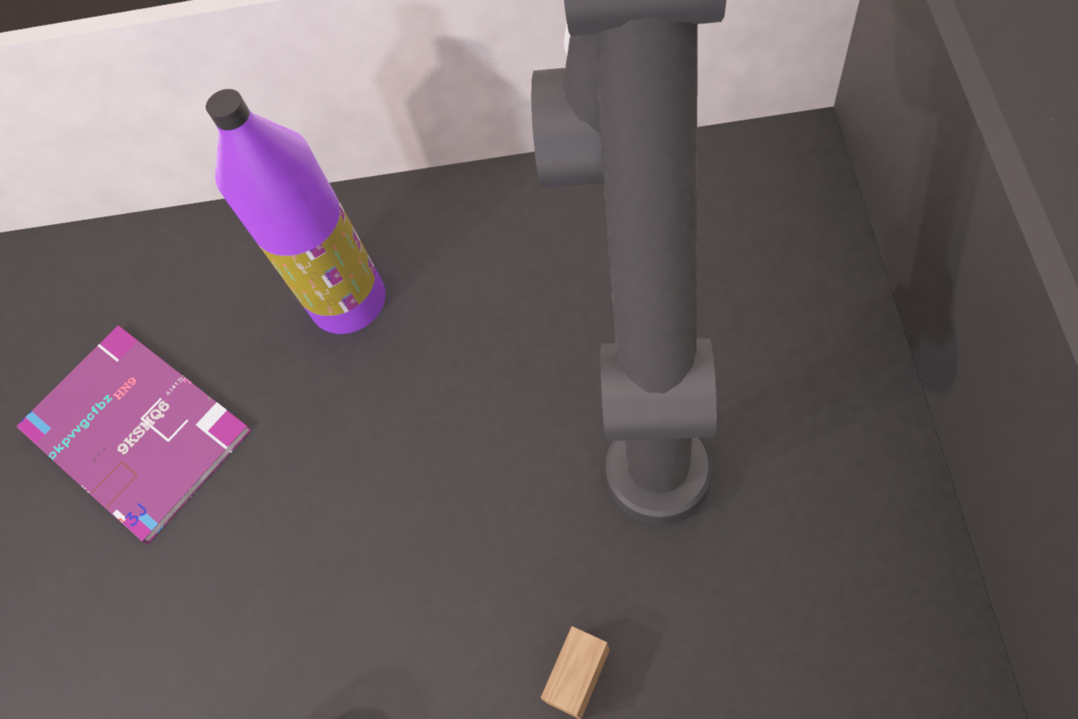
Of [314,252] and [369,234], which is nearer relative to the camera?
[314,252]

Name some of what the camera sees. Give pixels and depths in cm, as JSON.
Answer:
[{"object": "block", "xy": [575, 673], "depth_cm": 72.9}, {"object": "book", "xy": [133, 433], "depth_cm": 92.2}]

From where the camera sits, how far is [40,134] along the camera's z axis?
949 millimetres

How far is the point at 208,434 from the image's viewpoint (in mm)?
910

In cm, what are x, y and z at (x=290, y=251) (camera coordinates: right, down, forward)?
(-23.3, -10.1, 81.6)

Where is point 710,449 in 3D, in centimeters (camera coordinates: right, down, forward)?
(16.6, 8.7, 84.6)

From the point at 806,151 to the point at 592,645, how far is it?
1.962 ft

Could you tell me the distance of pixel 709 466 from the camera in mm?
803

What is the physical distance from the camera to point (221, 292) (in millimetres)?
1005

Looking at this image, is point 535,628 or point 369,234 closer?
point 535,628

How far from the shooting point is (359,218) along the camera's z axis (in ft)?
3.375

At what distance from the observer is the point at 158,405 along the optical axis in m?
0.934

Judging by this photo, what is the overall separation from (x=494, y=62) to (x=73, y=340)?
573 mm

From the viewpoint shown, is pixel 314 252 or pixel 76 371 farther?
pixel 76 371

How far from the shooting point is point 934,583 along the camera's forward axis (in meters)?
0.765

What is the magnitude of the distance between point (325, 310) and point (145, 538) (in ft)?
0.944

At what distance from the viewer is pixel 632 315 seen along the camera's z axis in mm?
587

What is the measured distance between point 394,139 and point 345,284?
21.3cm
